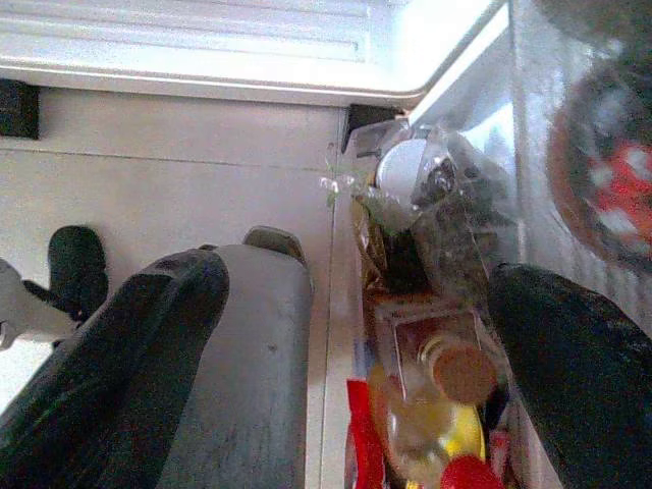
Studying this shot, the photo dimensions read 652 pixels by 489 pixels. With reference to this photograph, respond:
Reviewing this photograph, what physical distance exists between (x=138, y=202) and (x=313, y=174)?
0.258 m

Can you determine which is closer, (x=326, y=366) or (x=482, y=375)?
(x=482, y=375)

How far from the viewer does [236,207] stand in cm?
60.7

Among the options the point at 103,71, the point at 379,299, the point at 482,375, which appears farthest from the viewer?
the point at 103,71

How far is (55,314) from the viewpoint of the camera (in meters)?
0.492

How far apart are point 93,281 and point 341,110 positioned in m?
0.434

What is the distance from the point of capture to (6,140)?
22.91 inches

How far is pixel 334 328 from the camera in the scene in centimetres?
63.3

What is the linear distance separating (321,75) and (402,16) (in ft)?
0.410

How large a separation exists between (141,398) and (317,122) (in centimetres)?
59.0

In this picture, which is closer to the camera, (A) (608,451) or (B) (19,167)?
(A) (608,451)

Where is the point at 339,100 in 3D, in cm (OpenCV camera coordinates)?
(1.9, -19.9, 58.4)

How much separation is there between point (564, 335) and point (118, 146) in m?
0.643

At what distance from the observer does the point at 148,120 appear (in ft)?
1.962

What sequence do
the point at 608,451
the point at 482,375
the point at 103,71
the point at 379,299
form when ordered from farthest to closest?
1. the point at 103,71
2. the point at 379,299
3. the point at 482,375
4. the point at 608,451

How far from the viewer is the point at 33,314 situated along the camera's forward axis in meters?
0.436

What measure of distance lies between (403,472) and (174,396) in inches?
11.63

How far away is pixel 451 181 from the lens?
0.358 metres

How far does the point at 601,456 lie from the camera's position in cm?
6.5

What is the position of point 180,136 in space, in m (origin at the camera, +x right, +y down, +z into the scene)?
(-0.213, -0.153, 0.603)

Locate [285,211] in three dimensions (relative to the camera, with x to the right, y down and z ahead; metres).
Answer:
(-0.060, -0.043, 0.612)

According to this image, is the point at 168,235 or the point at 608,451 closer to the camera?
the point at 608,451

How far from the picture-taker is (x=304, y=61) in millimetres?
527
